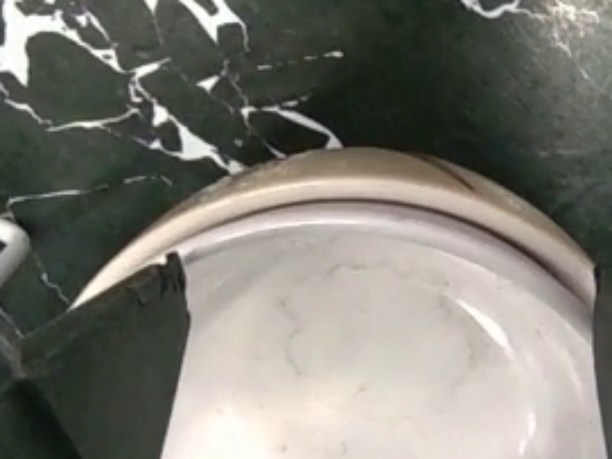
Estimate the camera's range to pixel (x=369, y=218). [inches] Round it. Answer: 6 inches
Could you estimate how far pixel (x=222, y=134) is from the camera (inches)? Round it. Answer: 9 inches
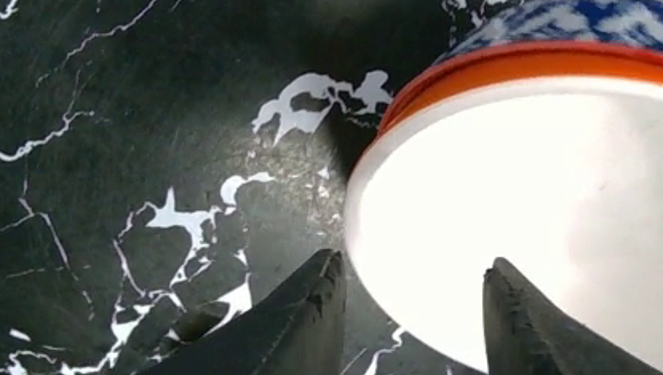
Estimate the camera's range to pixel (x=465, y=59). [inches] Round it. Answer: 6 inches
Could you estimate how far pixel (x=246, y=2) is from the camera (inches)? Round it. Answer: 8 inches
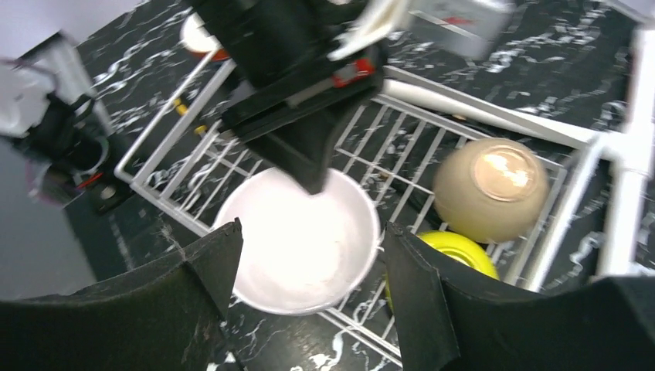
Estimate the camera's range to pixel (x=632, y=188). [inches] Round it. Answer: 14 inches
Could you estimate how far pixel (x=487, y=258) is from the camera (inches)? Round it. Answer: 12 inches
